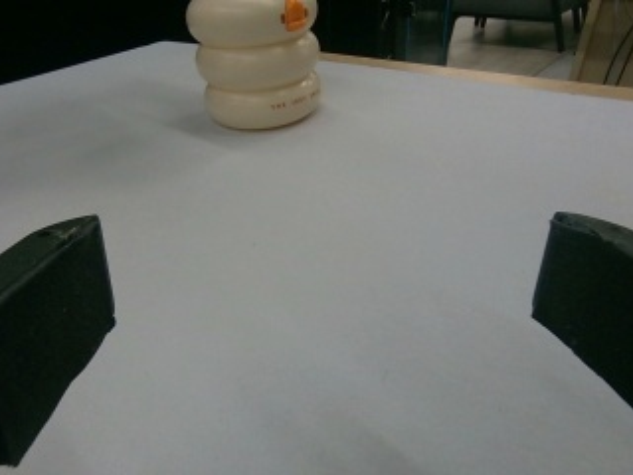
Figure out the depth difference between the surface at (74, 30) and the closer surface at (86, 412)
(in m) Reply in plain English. By about 0.580 m.
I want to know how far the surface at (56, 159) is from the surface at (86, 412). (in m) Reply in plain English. Just about 0.258 m.
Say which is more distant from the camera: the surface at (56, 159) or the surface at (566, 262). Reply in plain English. I think the surface at (56, 159).
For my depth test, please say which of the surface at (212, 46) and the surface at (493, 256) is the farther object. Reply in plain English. The surface at (212, 46) sits farther back.
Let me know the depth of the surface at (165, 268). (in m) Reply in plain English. That's 0.220 m.
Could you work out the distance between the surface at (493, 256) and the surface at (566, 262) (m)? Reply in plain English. I get 0.133 m.
